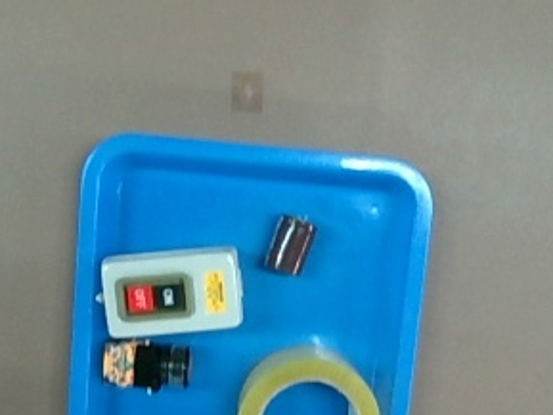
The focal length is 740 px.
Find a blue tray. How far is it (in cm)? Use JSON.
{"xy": [154, 194], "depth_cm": 57.9}
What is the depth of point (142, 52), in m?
0.561
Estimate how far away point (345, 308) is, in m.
0.599
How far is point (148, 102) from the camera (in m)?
0.567
